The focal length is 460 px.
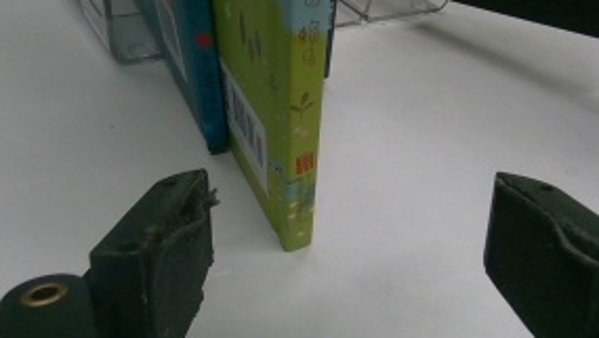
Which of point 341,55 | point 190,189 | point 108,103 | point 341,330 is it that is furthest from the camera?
point 341,55

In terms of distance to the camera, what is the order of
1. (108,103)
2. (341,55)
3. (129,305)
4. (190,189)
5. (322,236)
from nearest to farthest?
1. (129,305)
2. (190,189)
3. (322,236)
4. (108,103)
5. (341,55)

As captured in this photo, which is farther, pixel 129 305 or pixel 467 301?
pixel 467 301

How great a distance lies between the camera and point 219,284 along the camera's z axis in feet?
0.469

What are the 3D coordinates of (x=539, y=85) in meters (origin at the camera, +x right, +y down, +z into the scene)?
(0.148, -0.052, 0.281)

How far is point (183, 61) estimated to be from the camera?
0.565ft

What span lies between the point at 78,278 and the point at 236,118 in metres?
0.100

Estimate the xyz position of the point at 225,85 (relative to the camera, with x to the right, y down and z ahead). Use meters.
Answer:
(-0.025, -0.029, 0.158)

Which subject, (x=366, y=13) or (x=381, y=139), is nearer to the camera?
(x=381, y=139)

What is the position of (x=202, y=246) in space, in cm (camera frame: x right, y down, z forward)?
(-1.9, 1.5, 9.1)

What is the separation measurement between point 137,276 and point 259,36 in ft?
0.219

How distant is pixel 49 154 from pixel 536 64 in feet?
0.955

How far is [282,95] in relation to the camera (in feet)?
0.359

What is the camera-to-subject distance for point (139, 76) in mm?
217

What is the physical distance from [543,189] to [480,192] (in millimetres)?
111

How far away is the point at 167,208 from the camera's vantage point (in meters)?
0.079

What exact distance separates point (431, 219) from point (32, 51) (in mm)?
198

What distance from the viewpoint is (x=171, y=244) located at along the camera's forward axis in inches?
2.91

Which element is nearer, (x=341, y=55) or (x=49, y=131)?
(x=49, y=131)

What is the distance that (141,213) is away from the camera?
0.078 m

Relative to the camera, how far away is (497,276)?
0.096m

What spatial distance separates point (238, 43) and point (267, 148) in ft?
0.101

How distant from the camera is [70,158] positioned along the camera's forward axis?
171mm
